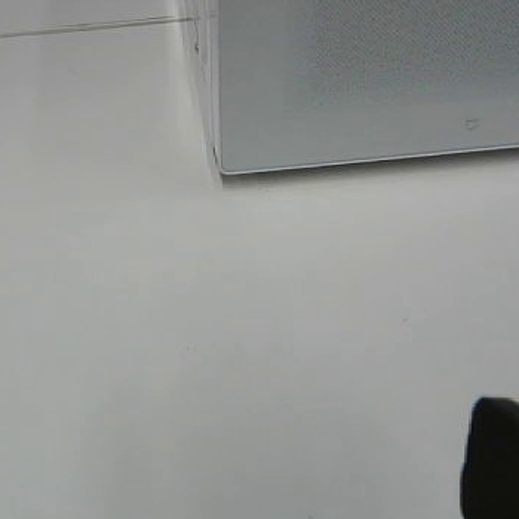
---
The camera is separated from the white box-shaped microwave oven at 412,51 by 43 cm.
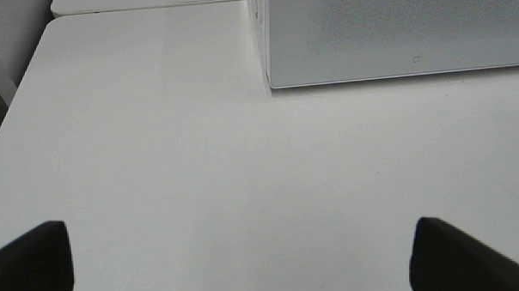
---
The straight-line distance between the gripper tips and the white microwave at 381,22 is 39 cm.
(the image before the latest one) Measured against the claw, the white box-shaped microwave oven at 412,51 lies right.
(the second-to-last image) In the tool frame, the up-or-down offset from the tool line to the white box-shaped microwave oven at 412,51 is 4 cm up.
